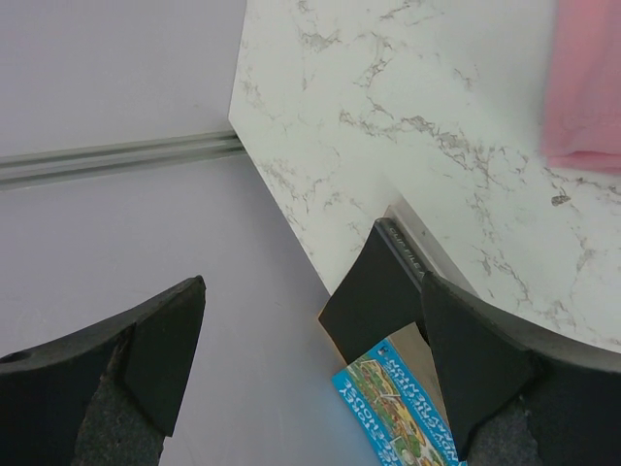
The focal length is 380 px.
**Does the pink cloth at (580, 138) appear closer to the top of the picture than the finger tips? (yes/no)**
Yes.

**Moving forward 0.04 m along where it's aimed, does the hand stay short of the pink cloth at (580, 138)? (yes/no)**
yes

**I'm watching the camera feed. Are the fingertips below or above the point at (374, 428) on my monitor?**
Above.

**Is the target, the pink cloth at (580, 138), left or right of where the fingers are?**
Right.

